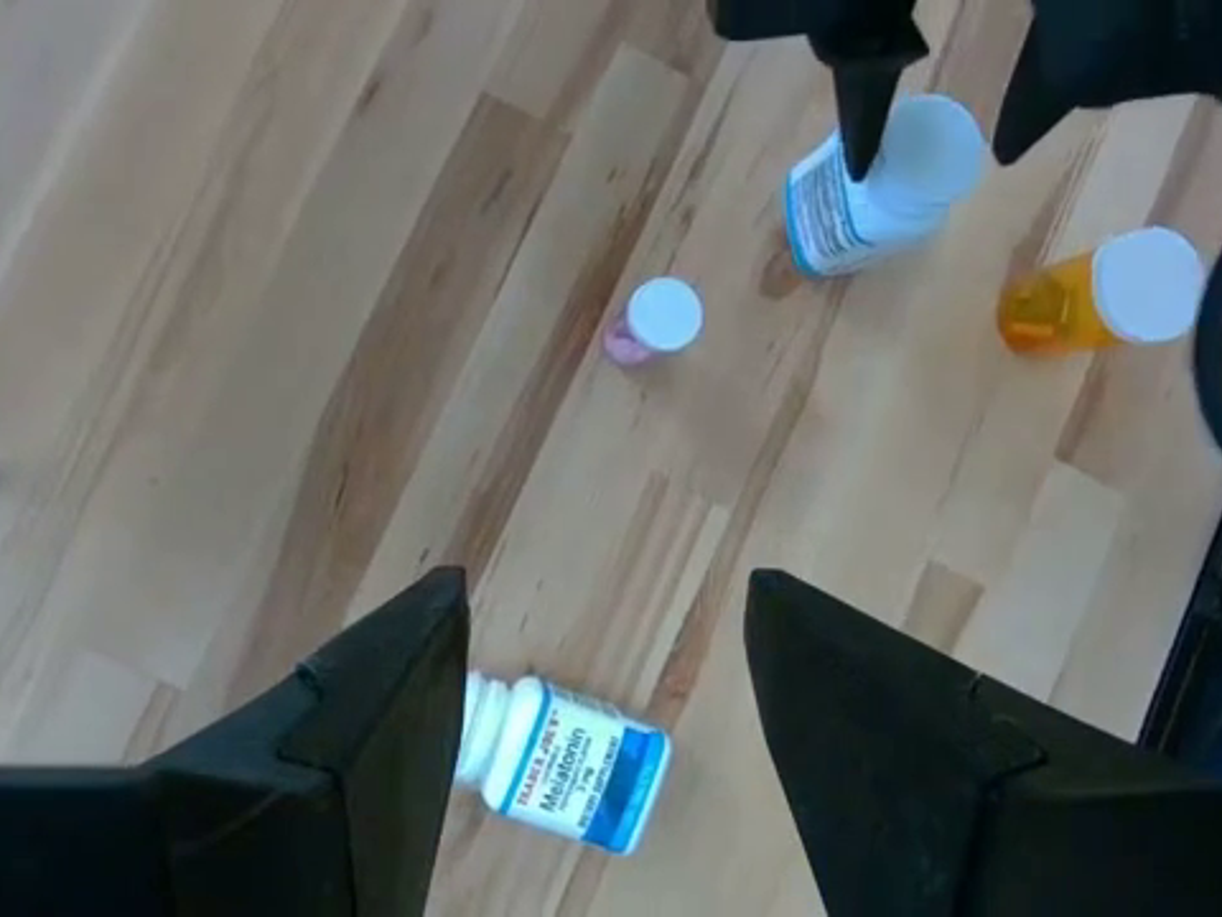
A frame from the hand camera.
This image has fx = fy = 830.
- Would lifting the white cap @ column 1144, row 266 straight up in the picture leave it on the right side of the image?
- Yes
- If a divider is placed between the white cap @ column 1144, row 266 and the pinkish white-capped vial, on which side of it in the image does the white cap @ column 1144, row 266 end up, right or left?
- Right
